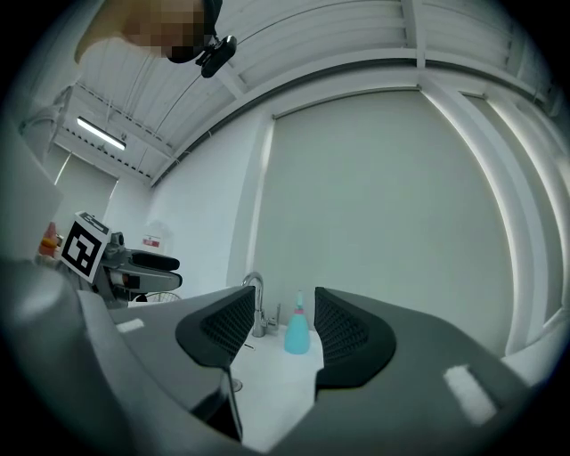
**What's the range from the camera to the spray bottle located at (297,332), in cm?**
Maybe 35.5 cm.

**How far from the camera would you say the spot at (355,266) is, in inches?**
Estimated at 21.8 in.

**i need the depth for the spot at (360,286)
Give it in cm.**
Somewhere near 51.8 cm.

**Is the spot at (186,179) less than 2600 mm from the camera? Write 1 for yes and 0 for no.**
1

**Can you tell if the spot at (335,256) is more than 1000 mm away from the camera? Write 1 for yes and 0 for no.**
0

